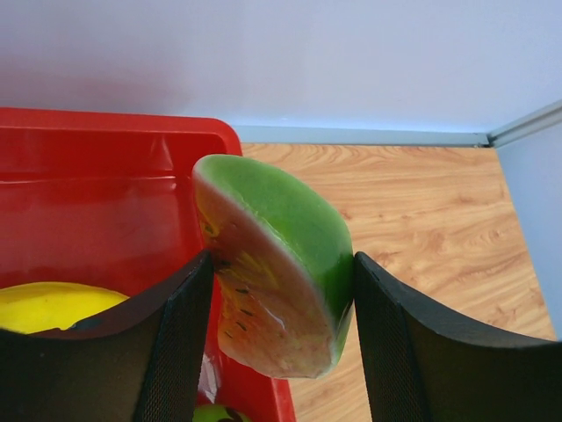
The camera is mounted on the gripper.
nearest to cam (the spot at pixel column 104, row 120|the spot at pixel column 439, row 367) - the spot at pixel column 439, row 367
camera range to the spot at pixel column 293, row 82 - 12.1 inches
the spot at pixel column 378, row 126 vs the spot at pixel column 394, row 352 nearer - the spot at pixel column 394, row 352
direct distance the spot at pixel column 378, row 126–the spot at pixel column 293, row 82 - 8.1 inches
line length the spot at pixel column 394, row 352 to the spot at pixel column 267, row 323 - 3.0 inches
